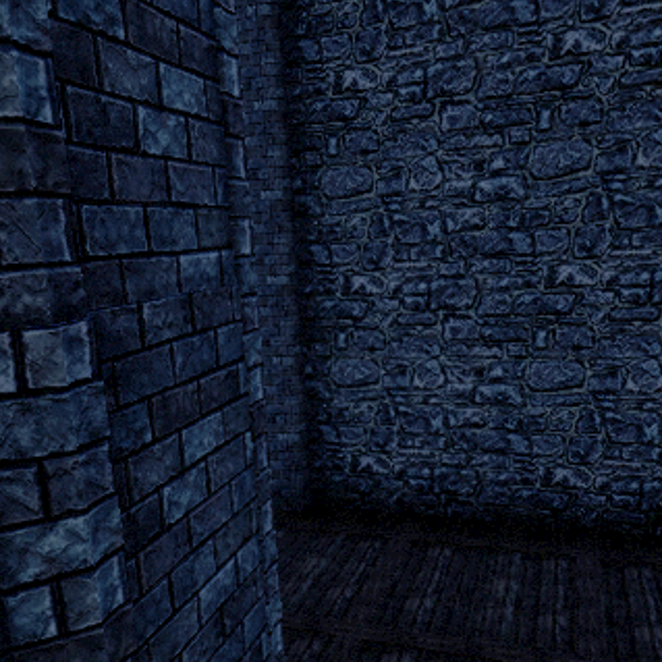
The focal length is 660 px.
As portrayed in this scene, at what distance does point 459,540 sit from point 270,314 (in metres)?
5.25

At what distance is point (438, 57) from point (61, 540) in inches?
423

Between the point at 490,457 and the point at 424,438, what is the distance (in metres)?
1.23

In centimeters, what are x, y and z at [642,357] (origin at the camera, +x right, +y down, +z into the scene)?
(500, 47, 1068)

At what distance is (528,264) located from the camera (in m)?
11.1

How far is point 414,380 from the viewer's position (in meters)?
12.0

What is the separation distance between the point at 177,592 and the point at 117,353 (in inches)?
42.5

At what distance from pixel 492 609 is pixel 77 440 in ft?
27.9

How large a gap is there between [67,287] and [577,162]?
10125 millimetres

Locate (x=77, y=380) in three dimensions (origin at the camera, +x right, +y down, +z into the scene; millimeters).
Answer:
(-742, 152, 1940)

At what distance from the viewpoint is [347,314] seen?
12.2 metres

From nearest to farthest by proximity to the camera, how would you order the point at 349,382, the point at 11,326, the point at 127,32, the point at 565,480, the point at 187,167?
the point at 11,326
the point at 127,32
the point at 187,167
the point at 565,480
the point at 349,382

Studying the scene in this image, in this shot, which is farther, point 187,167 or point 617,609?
point 617,609

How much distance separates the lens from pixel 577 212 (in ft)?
35.1

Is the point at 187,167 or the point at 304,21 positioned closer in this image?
the point at 187,167

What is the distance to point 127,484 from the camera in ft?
7.97

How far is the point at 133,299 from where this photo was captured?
8.25 ft

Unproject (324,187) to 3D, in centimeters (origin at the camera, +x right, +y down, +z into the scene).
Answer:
(-11, -249, 1202)

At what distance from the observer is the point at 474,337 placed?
1152 cm

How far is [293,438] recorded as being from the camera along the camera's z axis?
12590mm

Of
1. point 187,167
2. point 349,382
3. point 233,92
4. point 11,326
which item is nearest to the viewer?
point 11,326

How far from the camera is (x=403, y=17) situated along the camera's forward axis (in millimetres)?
11172

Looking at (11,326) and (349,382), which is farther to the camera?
(349,382)
